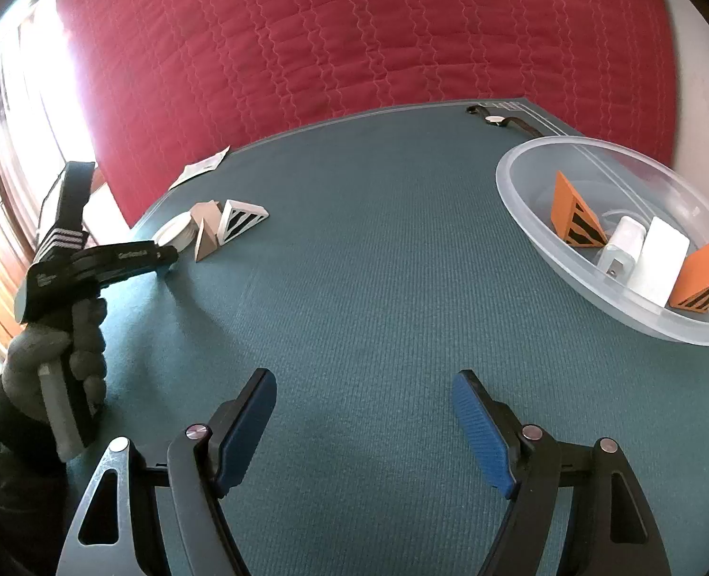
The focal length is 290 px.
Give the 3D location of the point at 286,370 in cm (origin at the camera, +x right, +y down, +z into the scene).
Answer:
(-3.8, 4.5, 15.3)

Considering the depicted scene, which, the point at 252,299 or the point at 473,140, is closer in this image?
the point at 252,299

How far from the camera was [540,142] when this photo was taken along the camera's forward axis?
200 millimetres

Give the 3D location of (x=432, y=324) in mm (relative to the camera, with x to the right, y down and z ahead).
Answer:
(41, 19, 149)

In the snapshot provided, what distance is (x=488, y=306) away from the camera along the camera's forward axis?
0.147 m

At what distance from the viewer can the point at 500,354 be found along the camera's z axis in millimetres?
127

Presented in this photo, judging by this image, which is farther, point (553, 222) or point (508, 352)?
point (553, 222)

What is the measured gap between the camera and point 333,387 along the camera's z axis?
140 millimetres

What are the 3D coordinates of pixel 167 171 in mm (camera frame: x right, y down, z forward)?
(-520, -324, 647)

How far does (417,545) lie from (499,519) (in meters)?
0.034

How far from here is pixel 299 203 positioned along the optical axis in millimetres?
283

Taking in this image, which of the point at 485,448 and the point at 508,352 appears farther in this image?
the point at 508,352

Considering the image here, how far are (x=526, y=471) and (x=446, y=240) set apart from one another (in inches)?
6.29

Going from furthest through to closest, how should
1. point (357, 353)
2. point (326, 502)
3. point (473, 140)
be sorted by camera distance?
point (473, 140) → point (357, 353) → point (326, 502)

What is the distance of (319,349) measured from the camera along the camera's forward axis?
0.157 meters

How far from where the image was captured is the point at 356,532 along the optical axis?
8.9 cm

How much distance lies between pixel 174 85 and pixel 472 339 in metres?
0.791

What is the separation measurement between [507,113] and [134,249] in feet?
1.706

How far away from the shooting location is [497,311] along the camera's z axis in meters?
0.143

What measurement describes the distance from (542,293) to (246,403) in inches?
6.15

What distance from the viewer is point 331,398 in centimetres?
13.6

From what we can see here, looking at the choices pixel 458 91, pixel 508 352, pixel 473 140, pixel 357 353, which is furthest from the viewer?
pixel 458 91

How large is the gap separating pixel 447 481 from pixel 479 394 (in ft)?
0.142
